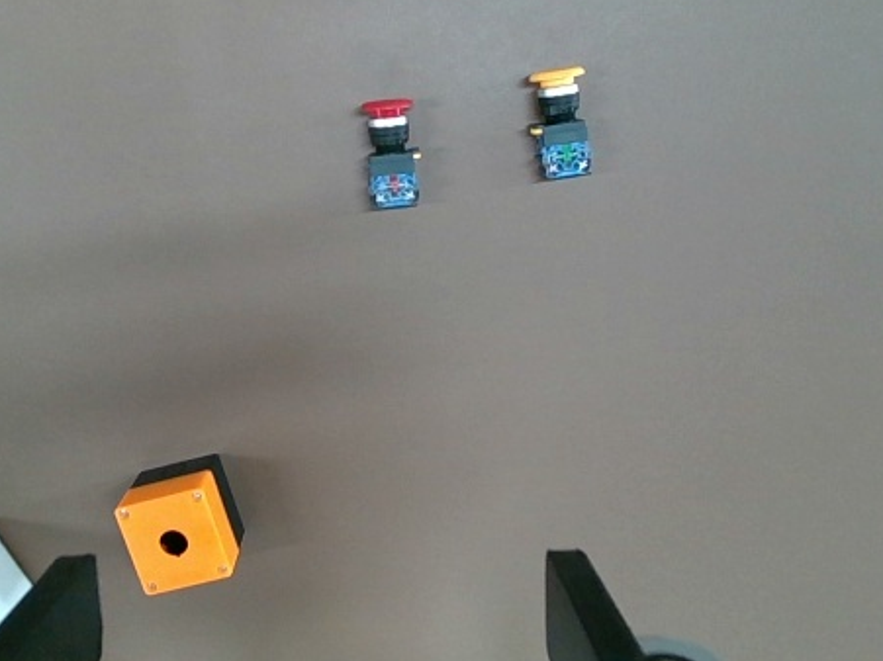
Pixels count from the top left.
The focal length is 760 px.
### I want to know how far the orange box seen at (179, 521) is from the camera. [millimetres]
576 mm from the camera.

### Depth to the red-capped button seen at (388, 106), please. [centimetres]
About 53.8 cm.

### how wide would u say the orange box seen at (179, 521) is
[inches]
Roughly 3.5 in.

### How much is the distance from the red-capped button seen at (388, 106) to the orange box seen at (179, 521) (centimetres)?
My estimate is 34.8 cm.

